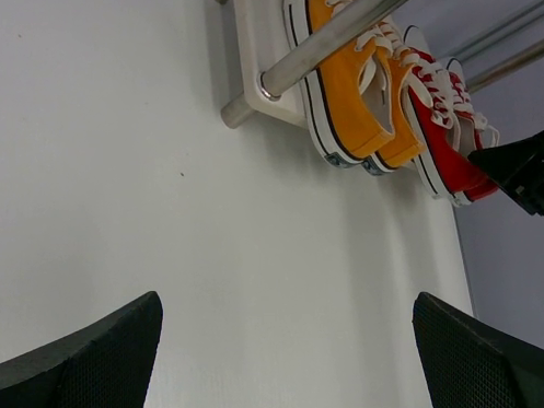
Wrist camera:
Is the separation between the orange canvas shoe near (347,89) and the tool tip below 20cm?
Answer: No
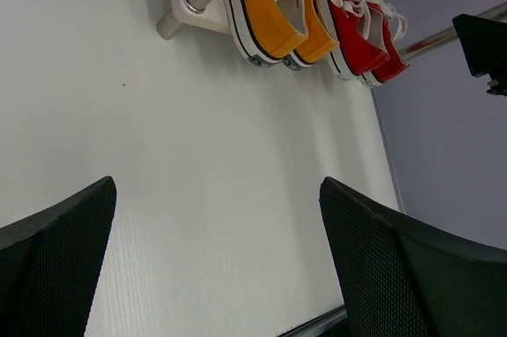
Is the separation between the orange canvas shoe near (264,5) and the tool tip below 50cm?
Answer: Yes
